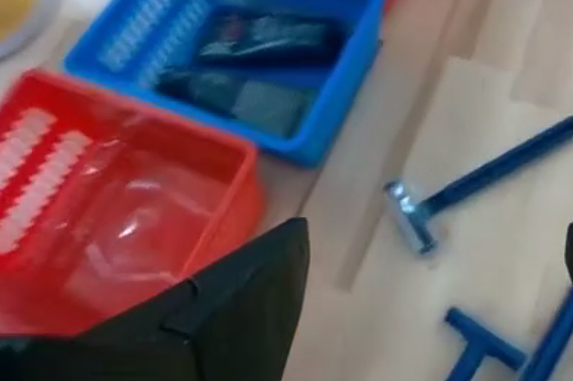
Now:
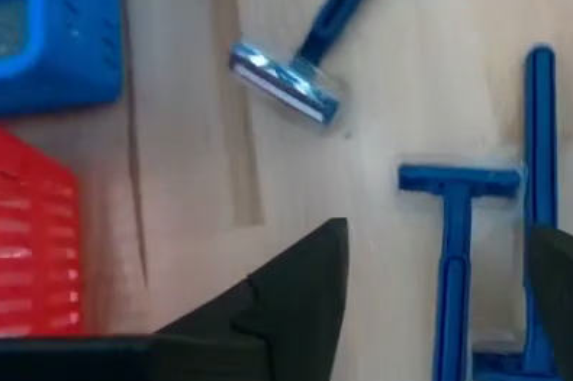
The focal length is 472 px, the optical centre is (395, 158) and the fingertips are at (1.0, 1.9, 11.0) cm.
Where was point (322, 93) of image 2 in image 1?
[429, 232]
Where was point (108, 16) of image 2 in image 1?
[334, 121]
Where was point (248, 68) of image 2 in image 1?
[390, 195]
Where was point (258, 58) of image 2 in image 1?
[398, 191]
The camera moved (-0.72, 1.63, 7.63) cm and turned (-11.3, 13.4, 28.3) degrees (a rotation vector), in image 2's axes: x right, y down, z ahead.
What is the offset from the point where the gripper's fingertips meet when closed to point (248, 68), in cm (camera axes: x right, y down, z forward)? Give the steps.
In image 1: (390, 195)
Lens distortion: small
With the camera's turn undone = (390, 195) rotated by (11.3, -13.4, -28.3) degrees = (277, 130)
Parallax in y = 130 − 68 = 62 px
Pixels from centre = 130 − 158 = -28 px
Depth = (focal length × move down − pixels from centre × move ahead) / parallax = (472 × 1.63 − (-28) × 7.63) / 62 = (769.36 − (-213.64)) / 62 = 983 / 62 = 15.9 cm
Right of the camera = (x − centre x) × depth / focal length = (248 − 395) × 15.9 / 472 = -5.0 cm
Down from the camera = (y − centre y) × depth / focal length = (68 − 158) × 15.9 / 472 = -3.0 cm
Offset = (right, down, depth) − fingertips = (-5.0, -3.0, 15.9) − (1.0, 1.9, 11.0) = (-6.0, -4.9, 4.9) cm
Between the fingers? no
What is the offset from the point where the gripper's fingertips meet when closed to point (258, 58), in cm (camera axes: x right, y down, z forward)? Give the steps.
In image 1: (398, 191)
Lens distortion: small
With the camera's turn undone = (398, 191) rotated by (11.3, -13.4, -28.3) degrees = (283, 123)
Parallax in y = 123 − 58 = 65 px
Pixels from centre = 123 − 158 = -35 px
Depth = (focal length × move down − pixels from centre × move ahead) / parallax = (472 × 1.63 − (-35) × 7.63) / 65 = (769.36 − (-267.05)) / 65 = 1036.41 / 65 = 15.9 cm
Right of the camera = (x − centre x) × depth / focal length = (258 − 395) × 15.9 / 472 = -4.6 cm
Down from the camera = (y − centre y) × depth / focal length = (58 − 158) × 15.9 / 472 = -3.4 cm
Offset = (right, down, depth) − fingertips = (-4.6, -3.4, 15.9) − (1.0, 1.9, 11.0) = (-5.6, -5.3, 4.9) cm
Between the fingers? no
